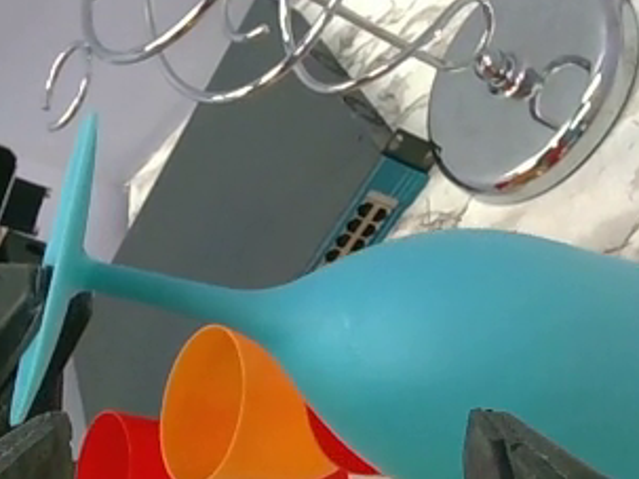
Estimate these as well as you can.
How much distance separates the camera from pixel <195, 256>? 73.8 centimetres
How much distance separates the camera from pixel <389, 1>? 68.3 centimetres
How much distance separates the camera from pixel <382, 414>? 19.9 centimetres
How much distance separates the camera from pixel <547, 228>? 48.7 centimetres
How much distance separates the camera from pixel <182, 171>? 80.4 centimetres
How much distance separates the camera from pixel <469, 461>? 15.3 centimetres
